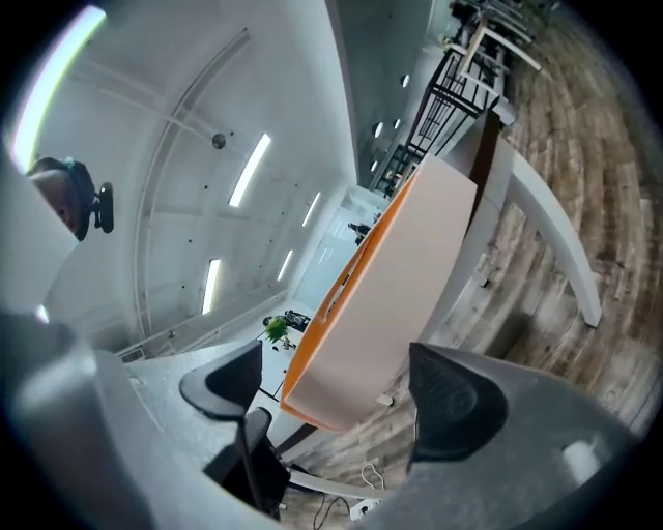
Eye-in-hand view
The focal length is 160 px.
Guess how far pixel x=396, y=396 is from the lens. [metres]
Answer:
1.08 m
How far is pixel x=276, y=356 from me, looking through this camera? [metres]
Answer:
2.63 m
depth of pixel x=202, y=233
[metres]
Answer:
2.62 m
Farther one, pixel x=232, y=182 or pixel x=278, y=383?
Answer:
pixel x=232, y=182
